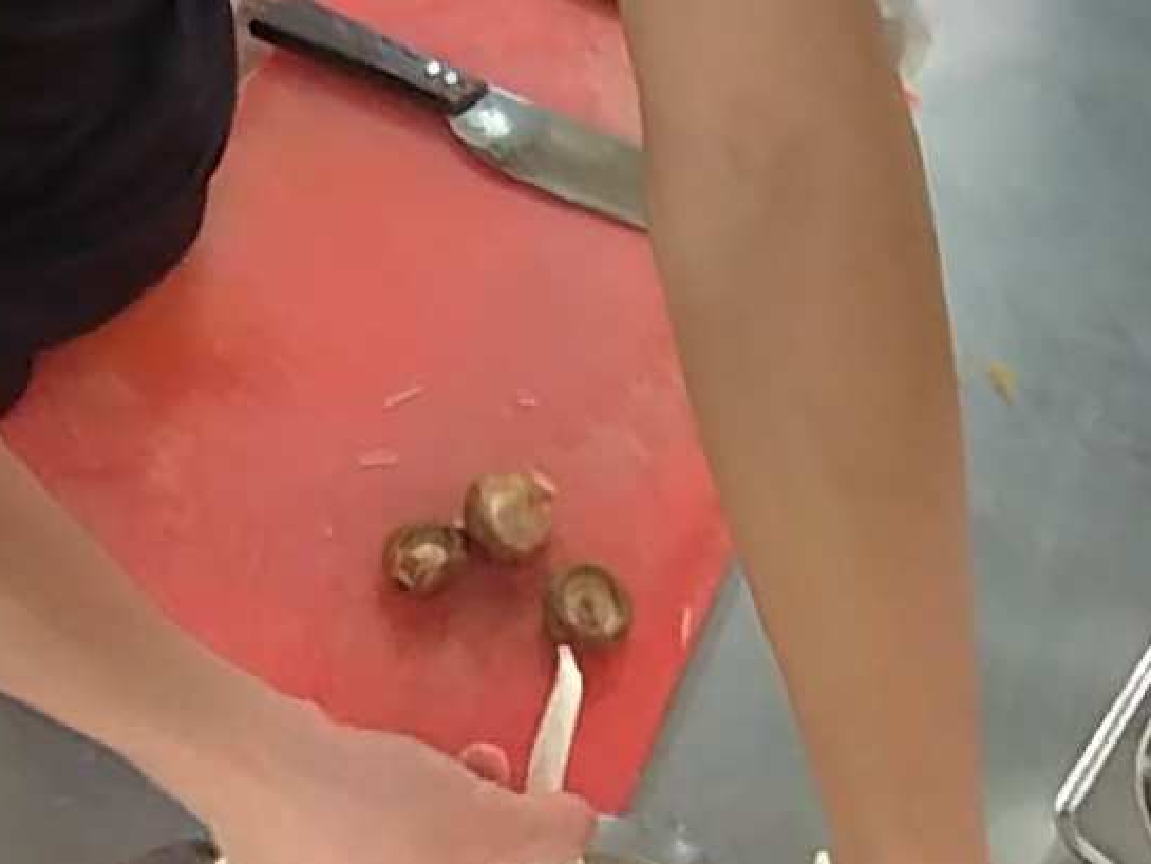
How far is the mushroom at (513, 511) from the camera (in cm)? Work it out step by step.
Edges: (459, 513), (554, 513)
Real size ≈ 4.2 cm
Size in pixels = 554 − 459 = 95 px
Focal length ≈ 1310 px
Distance from the camera = focal length × real size / size in pixels = 1310 × 4.2 / 95 = 57.9 cm
